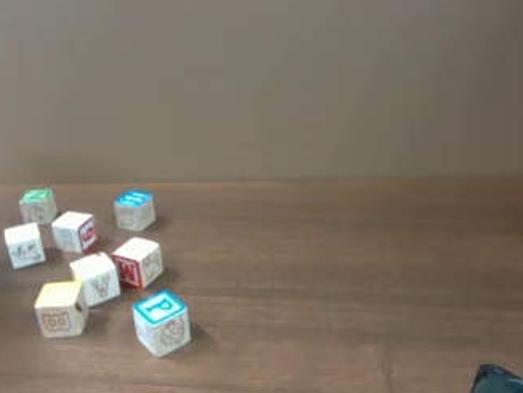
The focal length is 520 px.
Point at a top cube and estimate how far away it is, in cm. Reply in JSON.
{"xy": [135, 206], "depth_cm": 52.8}
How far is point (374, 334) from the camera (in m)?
0.376
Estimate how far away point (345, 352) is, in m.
0.362
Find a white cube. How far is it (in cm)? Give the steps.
Pixel: (92, 270)
Edges: (89, 257), (103, 300)
Span in pixels = √((103 - 89)² + (300 - 257)²) = 45 px
Real span ≈ 3.7 cm
Depth = focal length × real span / span in pixels = 520 × 3.7 / 45 = 42.8 cm
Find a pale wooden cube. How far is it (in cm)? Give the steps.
Pixel: (60, 305)
Edges: (59, 282), (63, 335)
Span in pixels = √((63 - 59)² + (335 - 282)²) = 53 px
Real span ≈ 4.0 cm
Depth = focal length × real span / span in pixels = 520 × 4.0 / 53 = 39.2 cm
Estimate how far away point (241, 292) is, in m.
0.431
